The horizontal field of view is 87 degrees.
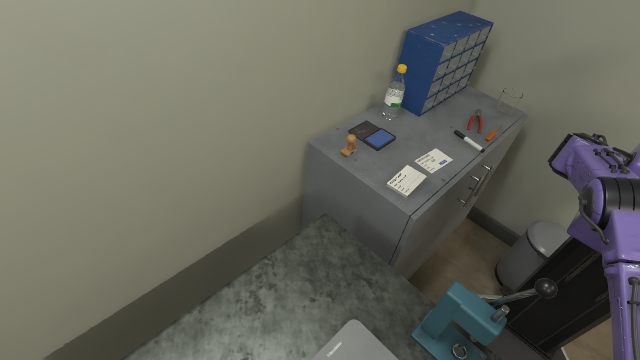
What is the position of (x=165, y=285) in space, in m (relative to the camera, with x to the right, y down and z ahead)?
(-0.504, 0.344, 1.110)

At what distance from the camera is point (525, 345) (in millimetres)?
1342

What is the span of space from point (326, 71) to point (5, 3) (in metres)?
0.767

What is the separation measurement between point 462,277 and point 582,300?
0.736m

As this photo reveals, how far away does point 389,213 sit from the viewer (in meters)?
1.072

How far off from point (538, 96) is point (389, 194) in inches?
39.88

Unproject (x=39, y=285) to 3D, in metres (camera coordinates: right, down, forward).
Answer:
(-0.642, 0.241, 0.779)

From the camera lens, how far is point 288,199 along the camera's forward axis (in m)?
1.366

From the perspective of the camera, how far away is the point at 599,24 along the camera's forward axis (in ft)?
4.240

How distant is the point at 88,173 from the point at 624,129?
1857 mm

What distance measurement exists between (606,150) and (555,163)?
0.105 metres

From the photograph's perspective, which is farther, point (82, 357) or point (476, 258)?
point (476, 258)

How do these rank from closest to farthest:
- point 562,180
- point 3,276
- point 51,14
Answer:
1. point 51,14
2. point 3,276
3. point 562,180

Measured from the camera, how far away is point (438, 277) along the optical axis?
1810 mm

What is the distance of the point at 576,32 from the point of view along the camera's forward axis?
1.352 meters

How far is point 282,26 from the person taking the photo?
2.820 ft

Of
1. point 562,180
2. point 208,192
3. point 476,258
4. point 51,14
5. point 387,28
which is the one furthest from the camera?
point 476,258

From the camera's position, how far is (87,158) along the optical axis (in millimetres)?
694

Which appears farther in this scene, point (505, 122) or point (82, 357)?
point (505, 122)

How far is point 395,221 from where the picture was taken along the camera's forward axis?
106.8 cm

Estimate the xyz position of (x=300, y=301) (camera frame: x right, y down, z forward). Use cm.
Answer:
(-4.6, 29.0, 81.1)

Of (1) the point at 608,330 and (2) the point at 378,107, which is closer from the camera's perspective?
(2) the point at 378,107

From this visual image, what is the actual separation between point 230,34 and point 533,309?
4.492ft
